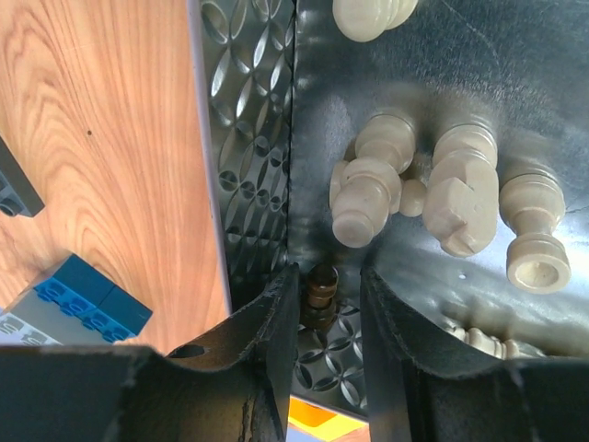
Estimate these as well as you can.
Operator: Report the point-to-point distance between the surface at (321, 208) and the surface at (64, 211). I need it in cm. Format: JSON
Robot: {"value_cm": 15.9}
Operator: Report the point-to-point distance between the surface at (579, 168) and the surface at (297, 191). I need it in cm. Format: JSON
Robot: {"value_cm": 8.6}
Operator: Report the point-to-point distance between the surface at (224, 200) and the surface at (39, 336). I need it in cm. Format: JSON
Robot: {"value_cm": 24.1}
Operator: What's the camera's distance to the surface at (321, 208)? I need it in cm. Format: JSON
Robot: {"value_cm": 14.2}
